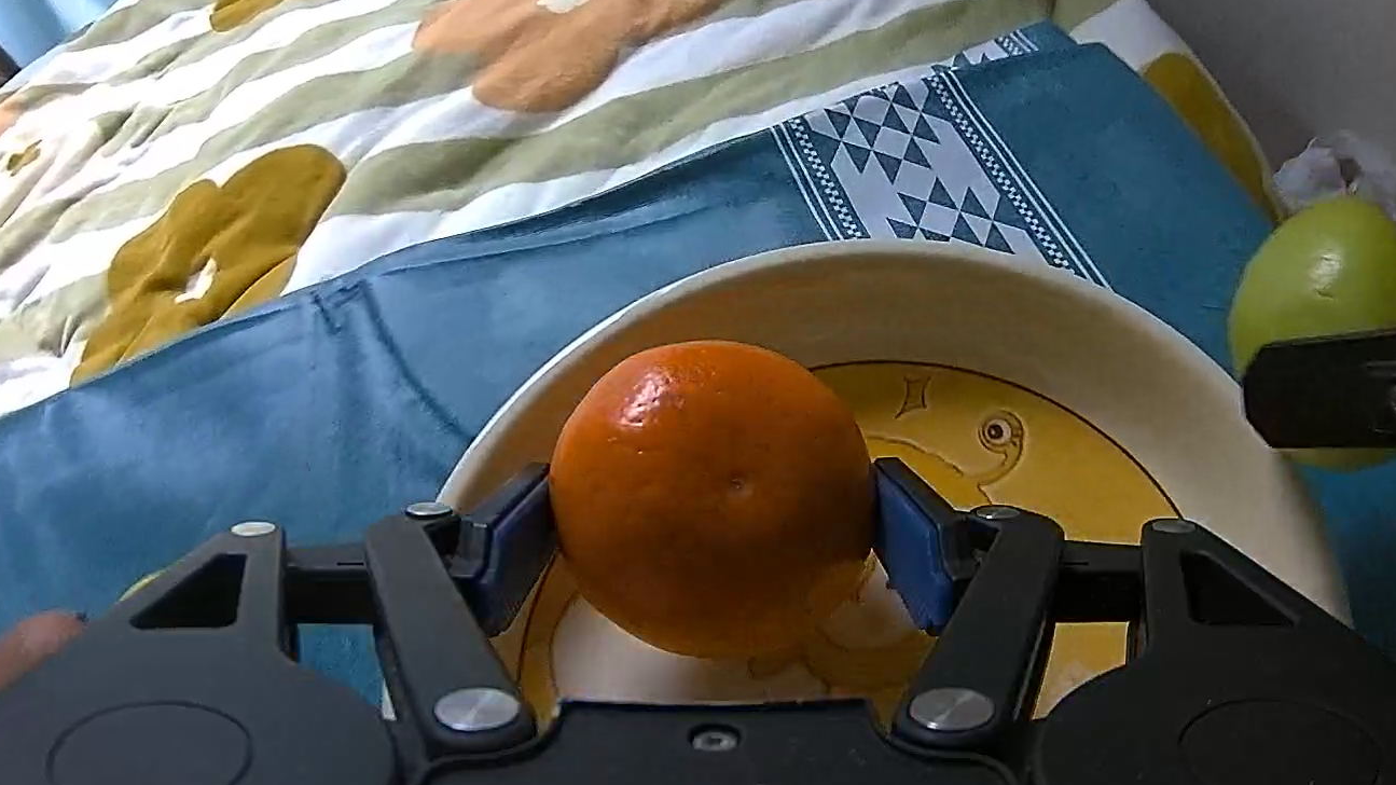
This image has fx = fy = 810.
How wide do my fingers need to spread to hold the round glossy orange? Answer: Probably around 5.6cm.
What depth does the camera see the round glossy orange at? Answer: The depth is 12.1cm.
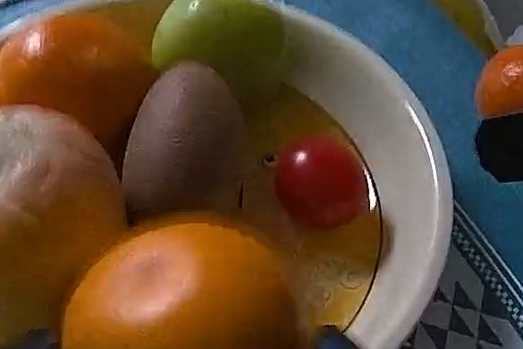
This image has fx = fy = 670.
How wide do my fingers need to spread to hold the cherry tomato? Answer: Probably around 3.1cm.
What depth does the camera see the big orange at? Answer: The depth is 14.3cm.
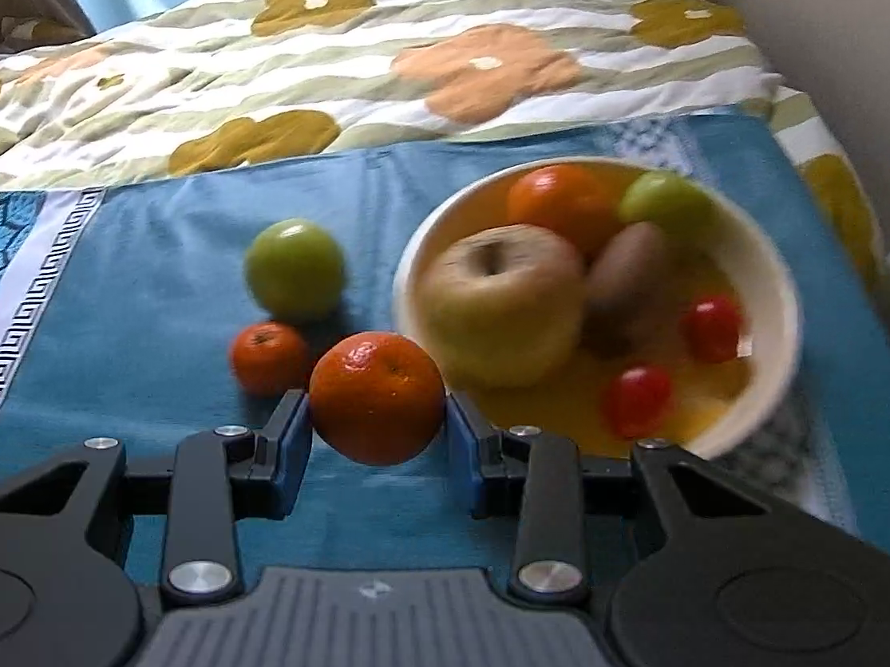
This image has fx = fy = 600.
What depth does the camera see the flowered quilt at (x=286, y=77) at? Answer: The depth is 95.4cm.
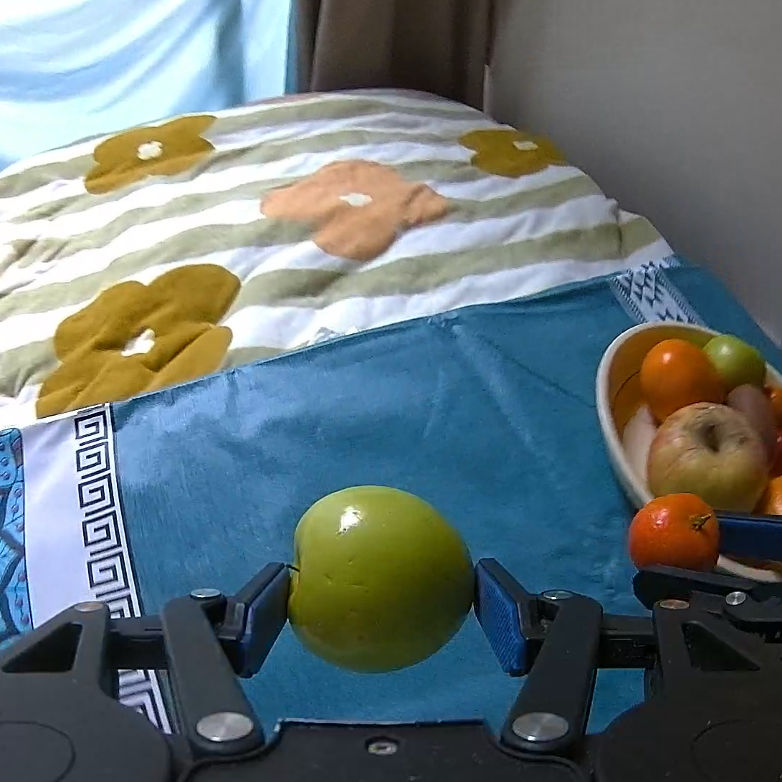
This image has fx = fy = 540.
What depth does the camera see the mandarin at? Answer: The depth is 17.6cm.
